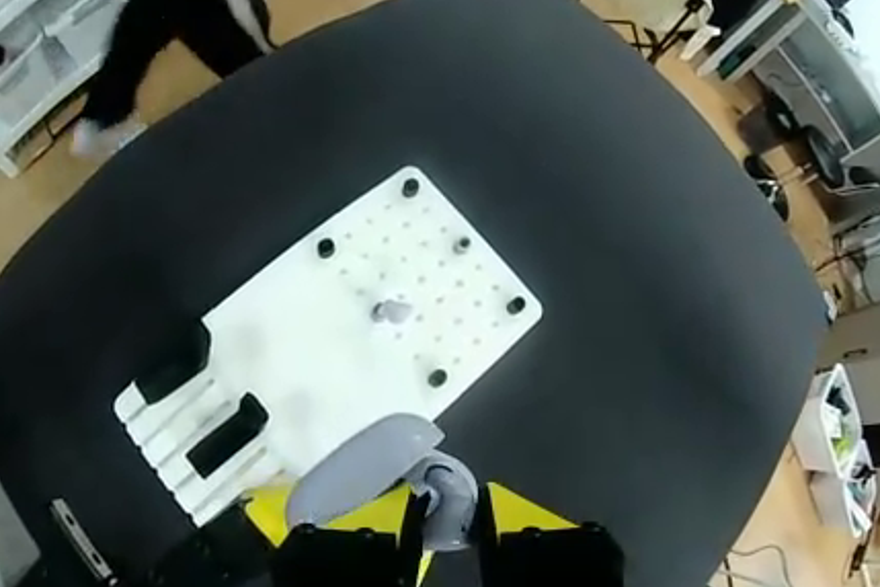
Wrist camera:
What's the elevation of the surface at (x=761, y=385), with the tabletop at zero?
0.0 inches
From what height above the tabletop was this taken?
11.9 inches
